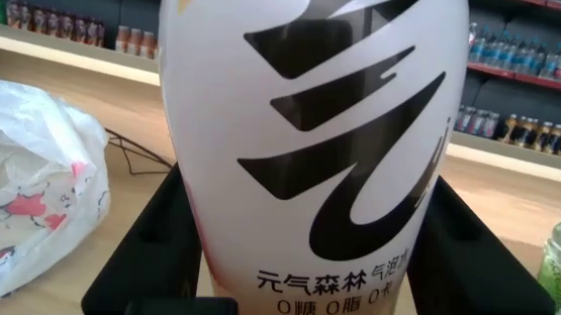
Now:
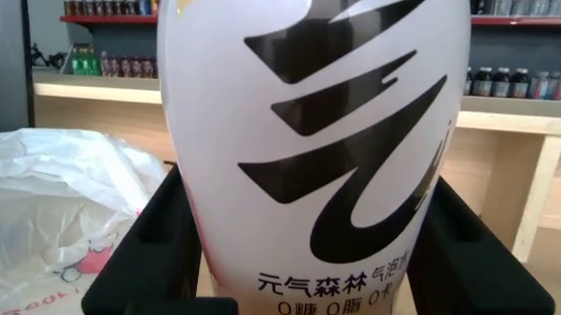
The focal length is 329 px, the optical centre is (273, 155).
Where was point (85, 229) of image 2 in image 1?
[11, 176]
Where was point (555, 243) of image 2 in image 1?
hidden
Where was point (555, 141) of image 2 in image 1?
hidden
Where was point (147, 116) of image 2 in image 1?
[78, 80]
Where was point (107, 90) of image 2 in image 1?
[45, 49]
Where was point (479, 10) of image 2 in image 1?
hidden
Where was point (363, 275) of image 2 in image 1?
on the gripper
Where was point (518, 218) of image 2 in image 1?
hidden
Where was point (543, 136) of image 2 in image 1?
hidden
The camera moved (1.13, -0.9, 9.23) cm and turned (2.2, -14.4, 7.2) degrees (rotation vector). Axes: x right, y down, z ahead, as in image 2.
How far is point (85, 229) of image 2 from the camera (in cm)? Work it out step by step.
Match in image 1: (11, 176)
Lens distortion: small
With the camera's turn undone = (11, 176) rotated by (-2.2, 14.4, -7.2) degrees = (129, 208)
Shift in x = 129 − 85 = 44 px
Pixels from centre = 129 − 273 = -144 px
Depth = (focal length × move right − pixels from centre × move ahead) / shift = (329 × 1.13 − (-144) × 9.23) / 44 = (371.77 − (-1329.12)) / 44 = 1700.89 / 44 = 38.7 cm
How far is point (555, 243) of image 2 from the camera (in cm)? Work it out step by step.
Match in image 1: hidden, so can't triangulate
Depth ≈ 37.2 cm
